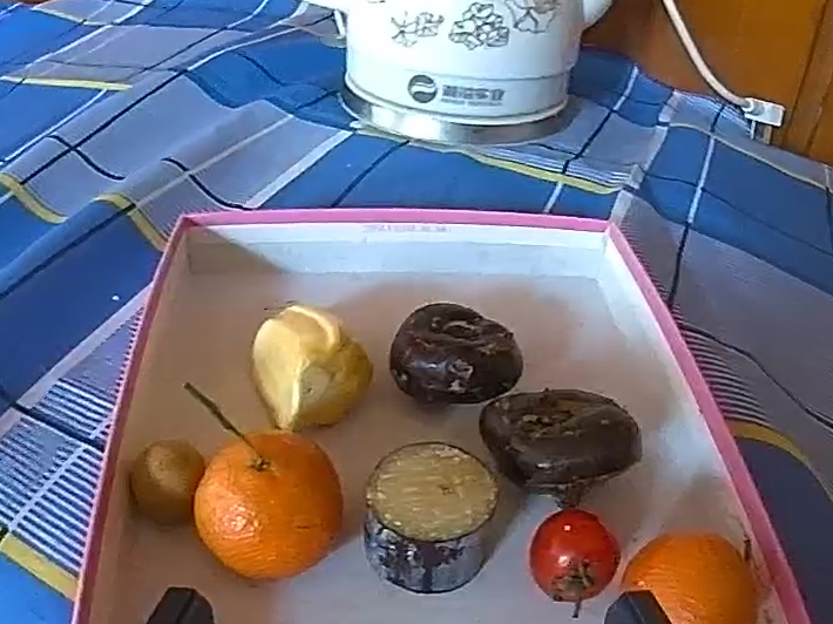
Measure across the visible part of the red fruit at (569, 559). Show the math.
Physical span ≈ 2.5 cm
Edge pixels: (540, 589), (604, 524)
Span in pixels = √((604 - 540)² + (589 - 524)²) = 91 px
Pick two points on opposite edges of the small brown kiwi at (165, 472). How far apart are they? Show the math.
Physical span ≈ 2.4 cm
Edge pixels: (154, 522), (173, 442)
Span in pixels = √((173 - 154)² + (522 - 442)²) = 82 px
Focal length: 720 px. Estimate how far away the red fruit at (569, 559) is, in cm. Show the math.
Depth = focal length × physical span / span in pixels = 720 × 2.5 / 91 = 19.8 cm
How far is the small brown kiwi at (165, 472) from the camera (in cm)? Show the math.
Depth = focal length × physical span / span in pixels = 720 × 2.4 / 82 = 21.1 cm
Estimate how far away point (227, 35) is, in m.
0.541
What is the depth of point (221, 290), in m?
0.288
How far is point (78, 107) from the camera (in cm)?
43.4
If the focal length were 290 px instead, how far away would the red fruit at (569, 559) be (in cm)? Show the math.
Depth = focal length × physical span / span in pixels = 290 × 2.5 / 91 = 8.0 cm
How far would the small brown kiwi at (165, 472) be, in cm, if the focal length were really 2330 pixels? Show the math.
Depth = focal length × physical span / span in pixels = 2330 × 2.4 / 82 = 68.2 cm
